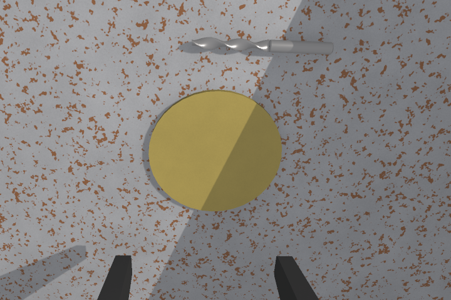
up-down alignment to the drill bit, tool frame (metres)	0.082 up
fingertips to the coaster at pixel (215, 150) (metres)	0.012 right; 0.014 up; 0.094 forward
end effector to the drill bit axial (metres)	0.092
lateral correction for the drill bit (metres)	0.041 right
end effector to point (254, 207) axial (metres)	0.098
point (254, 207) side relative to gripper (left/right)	right
